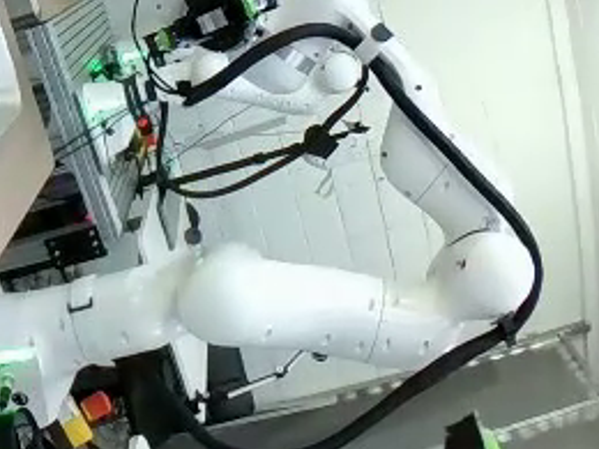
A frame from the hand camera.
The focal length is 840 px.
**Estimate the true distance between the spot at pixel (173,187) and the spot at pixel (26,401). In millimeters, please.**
1698

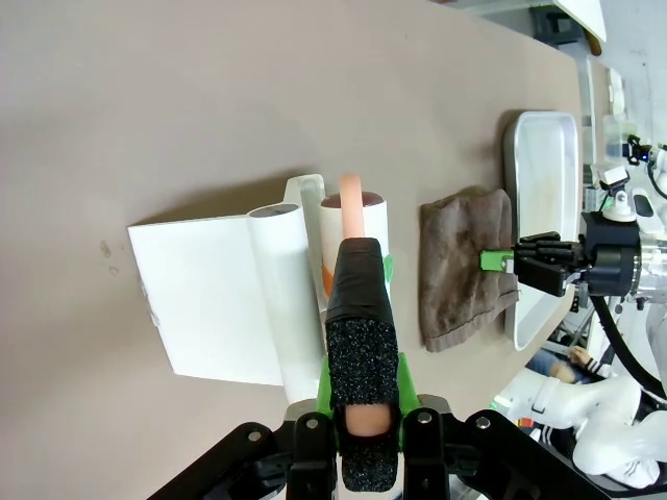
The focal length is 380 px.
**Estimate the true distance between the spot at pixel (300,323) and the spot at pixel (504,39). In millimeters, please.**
476

